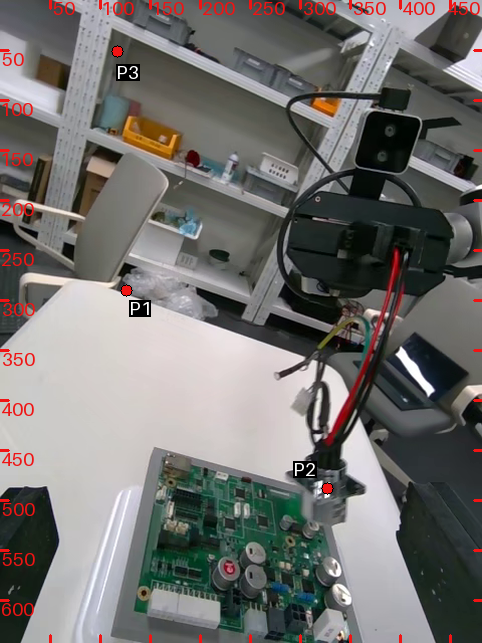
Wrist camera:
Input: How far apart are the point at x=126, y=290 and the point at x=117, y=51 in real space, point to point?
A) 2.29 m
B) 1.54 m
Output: B
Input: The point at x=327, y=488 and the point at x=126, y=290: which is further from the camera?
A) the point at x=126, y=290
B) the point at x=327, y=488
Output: A
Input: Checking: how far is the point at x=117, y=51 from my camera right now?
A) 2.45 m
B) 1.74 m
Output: A
